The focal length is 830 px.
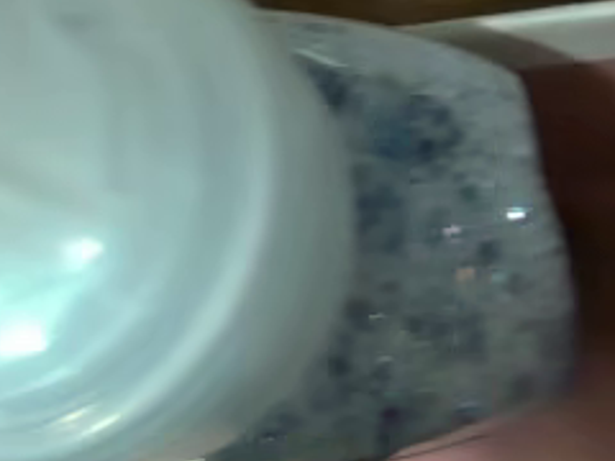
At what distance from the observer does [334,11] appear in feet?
0.63

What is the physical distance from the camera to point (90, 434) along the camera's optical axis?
0.07m

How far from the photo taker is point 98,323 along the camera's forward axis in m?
0.06

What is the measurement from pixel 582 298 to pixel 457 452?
0.04 metres

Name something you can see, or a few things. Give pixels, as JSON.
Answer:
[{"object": "clear pump bottle", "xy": [67, 213]}]

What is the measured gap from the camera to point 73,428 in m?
0.06

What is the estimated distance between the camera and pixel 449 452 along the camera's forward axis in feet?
0.55

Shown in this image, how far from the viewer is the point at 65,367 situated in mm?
63

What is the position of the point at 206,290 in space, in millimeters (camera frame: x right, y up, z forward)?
(-8, -5, 64)

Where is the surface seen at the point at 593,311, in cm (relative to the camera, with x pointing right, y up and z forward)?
(5.5, -1.6, 16.6)

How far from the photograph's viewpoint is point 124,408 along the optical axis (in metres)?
0.06

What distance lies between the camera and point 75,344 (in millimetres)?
62
